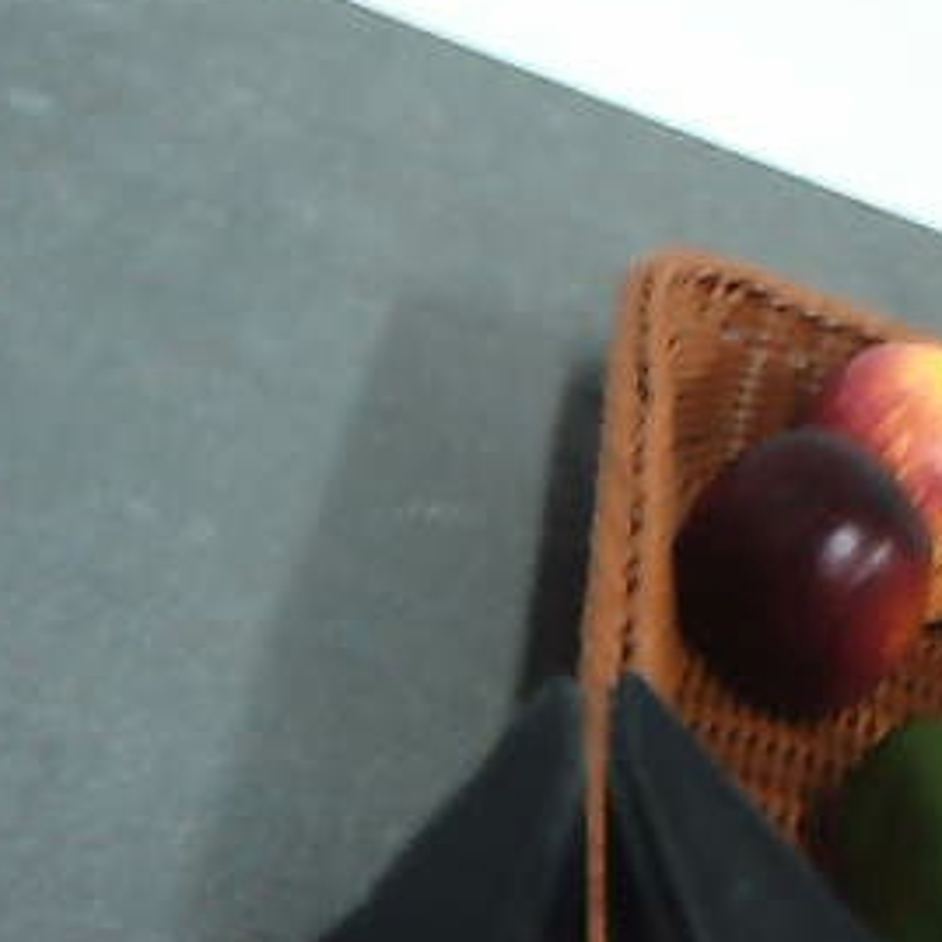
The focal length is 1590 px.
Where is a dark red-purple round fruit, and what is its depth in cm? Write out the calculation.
Position in the image: (800, 558)
Edge pixels: (713, 480), (894, 661)
Apparent size = √((894 − 713)² + (661 − 480)²) = 256 px
Real size ≈ 6.2 cm
Distance from the camera = focal length × real size ÷ apparent size = 1590 × 6.2 ÷ 256 = 38.5 cm
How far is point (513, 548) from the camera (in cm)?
43.7
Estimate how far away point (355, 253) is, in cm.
54.5
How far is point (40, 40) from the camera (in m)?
0.594
